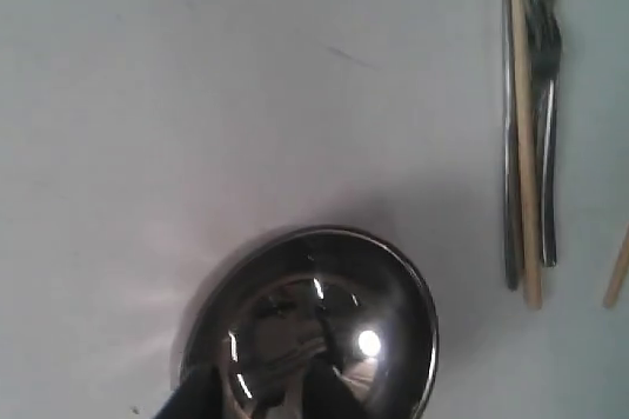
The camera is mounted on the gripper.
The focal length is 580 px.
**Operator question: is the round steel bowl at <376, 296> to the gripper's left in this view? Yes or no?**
no

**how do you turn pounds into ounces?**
multiply the number of pounds by 16 to get ounces.

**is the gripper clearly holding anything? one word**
no

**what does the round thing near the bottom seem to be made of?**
shiny metal

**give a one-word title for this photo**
tableware

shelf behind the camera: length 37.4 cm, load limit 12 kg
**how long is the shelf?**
37.4 cm

